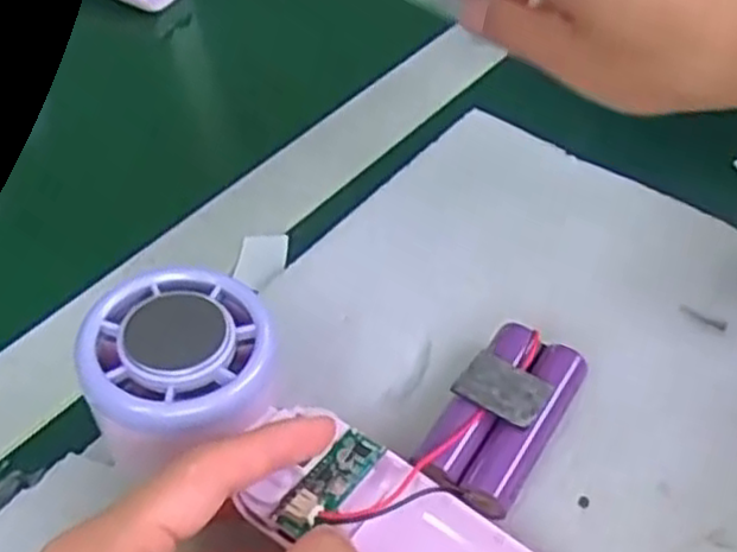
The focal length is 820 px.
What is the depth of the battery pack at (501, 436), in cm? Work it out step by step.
Edge pixels: (565, 345), (472, 508)
Physical span: about 6.5 cm
Apparent span = sqrt((565 - 472)^2 + (508 - 345)^2) = 188 px
Depth = focal length * physical span / apparent span = 820 * 6.5 / 188 = 28.4 cm
